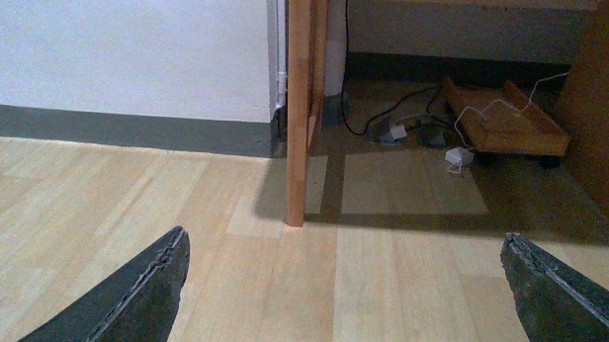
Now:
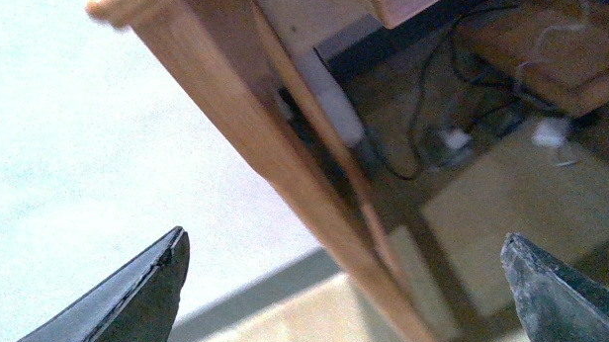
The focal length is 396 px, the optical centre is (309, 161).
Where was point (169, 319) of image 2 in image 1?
on the gripper
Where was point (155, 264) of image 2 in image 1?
on the gripper
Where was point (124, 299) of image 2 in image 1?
on the gripper
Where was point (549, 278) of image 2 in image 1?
on the gripper
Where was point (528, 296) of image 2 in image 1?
on the gripper
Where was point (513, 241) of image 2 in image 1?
on the gripper
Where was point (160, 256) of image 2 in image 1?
on the gripper
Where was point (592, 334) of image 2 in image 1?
on the gripper
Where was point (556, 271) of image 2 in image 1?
on the gripper
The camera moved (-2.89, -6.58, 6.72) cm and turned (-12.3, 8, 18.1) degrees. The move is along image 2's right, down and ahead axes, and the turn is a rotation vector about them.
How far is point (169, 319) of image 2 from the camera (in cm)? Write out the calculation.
In image 1: it moves with the camera, so can't triangulate
Estimated depth ~ 9.0 cm
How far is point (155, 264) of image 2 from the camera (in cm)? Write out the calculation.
In image 1: it moves with the camera, so can't triangulate
Estimated depth ~ 8.2 cm
